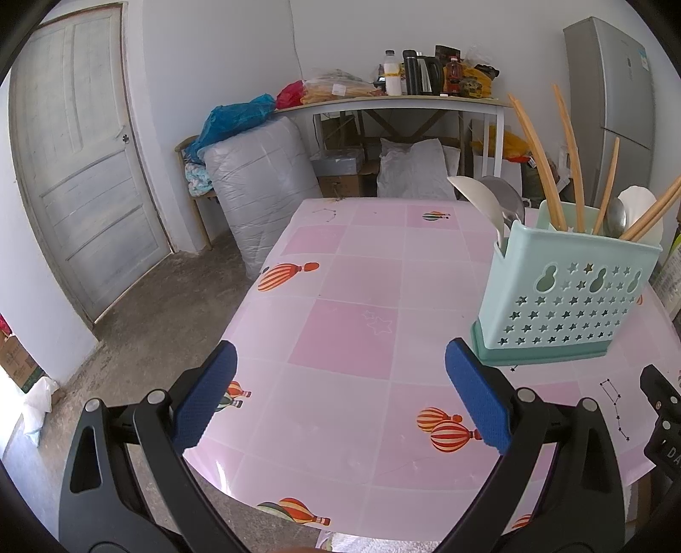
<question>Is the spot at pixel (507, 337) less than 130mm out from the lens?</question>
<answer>no</answer>
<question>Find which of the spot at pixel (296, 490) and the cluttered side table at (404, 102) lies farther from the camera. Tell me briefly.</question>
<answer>the cluttered side table at (404, 102)</answer>
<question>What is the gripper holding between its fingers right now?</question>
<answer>nothing</answer>
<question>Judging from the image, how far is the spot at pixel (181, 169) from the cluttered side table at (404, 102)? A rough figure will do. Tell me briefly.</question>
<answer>Just about 1240mm.</answer>
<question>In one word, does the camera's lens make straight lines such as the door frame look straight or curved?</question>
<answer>curved</answer>
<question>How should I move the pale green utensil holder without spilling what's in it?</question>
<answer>keep it upright and lift gently</answer>
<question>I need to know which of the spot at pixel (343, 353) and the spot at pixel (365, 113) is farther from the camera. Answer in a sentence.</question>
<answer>The spot at pixel (365, 113) is the more distant one.</answer>
